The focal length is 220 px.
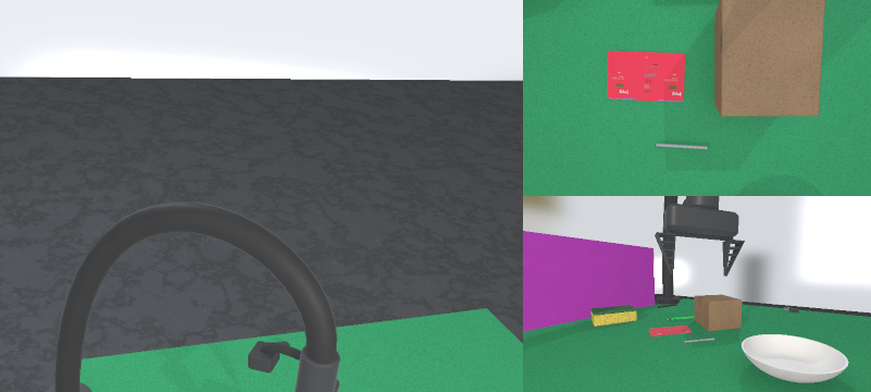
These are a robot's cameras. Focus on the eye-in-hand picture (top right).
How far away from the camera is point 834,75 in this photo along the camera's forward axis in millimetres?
246

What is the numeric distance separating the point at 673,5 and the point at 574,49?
0.120 metres

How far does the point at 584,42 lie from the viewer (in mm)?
238

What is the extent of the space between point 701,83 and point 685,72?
0.79 inches

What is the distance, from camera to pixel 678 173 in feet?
0.846

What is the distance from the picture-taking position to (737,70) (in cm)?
18.0

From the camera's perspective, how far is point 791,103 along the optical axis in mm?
183

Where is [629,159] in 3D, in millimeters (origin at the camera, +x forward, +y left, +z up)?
(255, 80, -71)

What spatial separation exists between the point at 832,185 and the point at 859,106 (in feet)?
0.313

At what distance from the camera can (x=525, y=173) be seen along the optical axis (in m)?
0.256

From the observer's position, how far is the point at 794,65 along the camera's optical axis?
0.180 metres

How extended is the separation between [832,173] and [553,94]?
1.091ft

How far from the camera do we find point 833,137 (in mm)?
255

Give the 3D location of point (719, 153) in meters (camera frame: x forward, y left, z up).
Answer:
(0.255, -0.026, -0.063)

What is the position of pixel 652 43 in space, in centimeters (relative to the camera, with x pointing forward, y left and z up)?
(24.0, 4.9, 6.0)

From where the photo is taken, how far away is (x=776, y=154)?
10.09 inches

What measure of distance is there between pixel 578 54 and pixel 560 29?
0.033 m

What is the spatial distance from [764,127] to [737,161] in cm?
5.0
